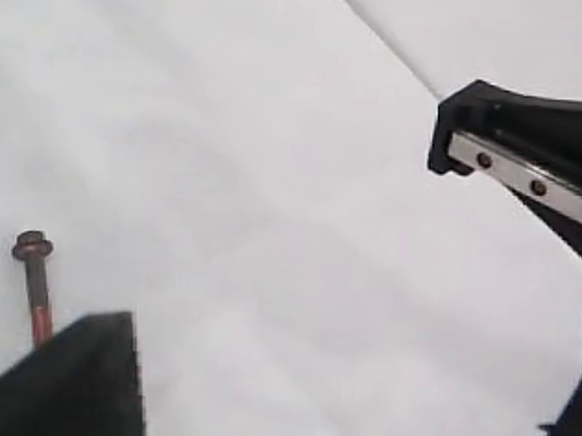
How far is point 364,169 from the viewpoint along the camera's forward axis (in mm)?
744

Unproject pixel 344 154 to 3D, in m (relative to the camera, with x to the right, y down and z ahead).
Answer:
(0.043, -0.052, 0.742)

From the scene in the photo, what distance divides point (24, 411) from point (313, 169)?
0.617 metres

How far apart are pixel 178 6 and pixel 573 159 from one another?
60.0 cm

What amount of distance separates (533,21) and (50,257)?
1.572ft

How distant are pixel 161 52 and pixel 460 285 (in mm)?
292

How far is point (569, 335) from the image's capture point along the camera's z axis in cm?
74.8

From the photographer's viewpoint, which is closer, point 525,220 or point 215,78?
point 215,78

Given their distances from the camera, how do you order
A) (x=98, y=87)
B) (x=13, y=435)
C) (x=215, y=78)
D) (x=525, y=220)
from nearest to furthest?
(x=13, y=435), (x=98, y=87), (x=215, y=78), (x=525, y=220)

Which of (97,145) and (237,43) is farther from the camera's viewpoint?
(237,43)

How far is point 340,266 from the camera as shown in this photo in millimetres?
656

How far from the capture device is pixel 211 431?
51.9cm

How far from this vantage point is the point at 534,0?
2.593ft

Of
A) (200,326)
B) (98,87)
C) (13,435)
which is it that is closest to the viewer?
(13,435)

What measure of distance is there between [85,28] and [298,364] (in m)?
0.291

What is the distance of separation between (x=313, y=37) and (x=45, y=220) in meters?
0.360

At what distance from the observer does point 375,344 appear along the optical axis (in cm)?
62.5

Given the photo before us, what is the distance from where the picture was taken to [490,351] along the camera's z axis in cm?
68.2

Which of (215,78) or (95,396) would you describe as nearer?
(95,396)

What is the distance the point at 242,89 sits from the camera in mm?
727

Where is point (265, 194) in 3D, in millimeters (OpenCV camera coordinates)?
(-18, -17, 662)

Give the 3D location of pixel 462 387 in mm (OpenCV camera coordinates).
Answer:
(120, 118, 643)

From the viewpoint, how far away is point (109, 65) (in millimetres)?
664
